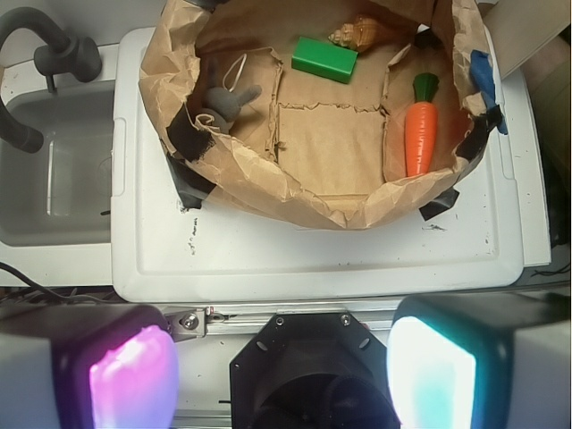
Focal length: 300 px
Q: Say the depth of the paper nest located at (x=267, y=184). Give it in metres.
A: 0.176 metres.
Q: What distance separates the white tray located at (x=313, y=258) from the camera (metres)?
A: 0.282 metres.
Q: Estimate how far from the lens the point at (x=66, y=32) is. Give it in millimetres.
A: 300 millimetres.
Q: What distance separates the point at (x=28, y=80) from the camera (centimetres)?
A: 33.4 centimetres.
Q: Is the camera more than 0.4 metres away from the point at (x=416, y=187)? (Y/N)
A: N.
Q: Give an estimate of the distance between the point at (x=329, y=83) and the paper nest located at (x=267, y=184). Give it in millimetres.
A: 180 millimetres.
